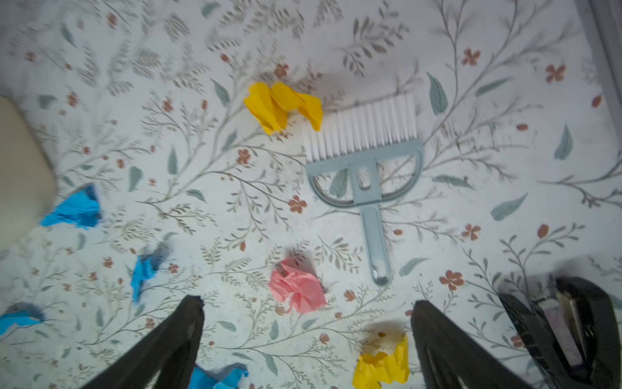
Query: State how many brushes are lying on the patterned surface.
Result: There is one brush.
Query: Are the camera and the yellow scrap at pixel (383, 364) more than 11cm apart? (Y/N)
Result: Y
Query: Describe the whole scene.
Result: A brush with a grey-blue handle and white bristles lies on a pale surface patterned with leaves, stems and small flowers. Crumpled scraps in several bright colours are scattered around it. Dark gripper fingers show at the bottom edge, and a black object sits at the lower right.
Query: Depth reading at the pink scrap at pixel (295, 286)? Round it.
Result: Estimated at 23cm.
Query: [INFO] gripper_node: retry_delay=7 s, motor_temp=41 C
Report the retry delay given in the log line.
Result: The retry delay is 7 s.
